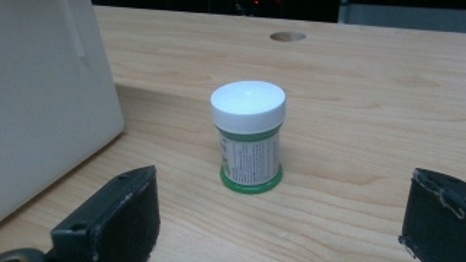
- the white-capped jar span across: 1.2 inches
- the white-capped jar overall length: 2.5 inches
